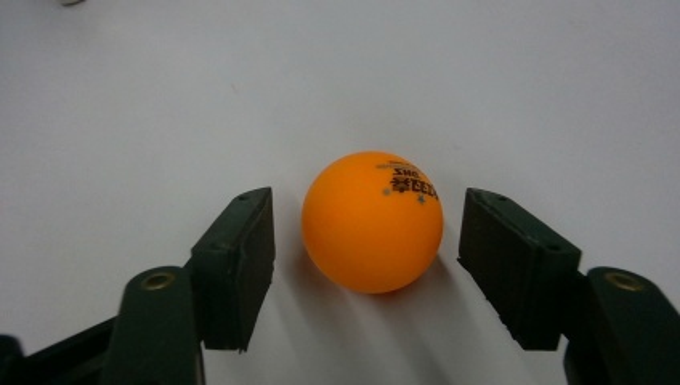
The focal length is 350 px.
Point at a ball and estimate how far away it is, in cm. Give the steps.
Location: (372, 222)
Edges: (372, 151), (372, 292)
Size in pixels = 292 - 151 = 141 px
True size ≈ 3.7 cm
Distance = focal length · true size / size in pixels = 350 · 3.7 / 141 = 9.2 cm
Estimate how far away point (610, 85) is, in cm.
15.2
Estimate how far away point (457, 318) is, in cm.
11.1
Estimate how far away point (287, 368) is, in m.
0.103
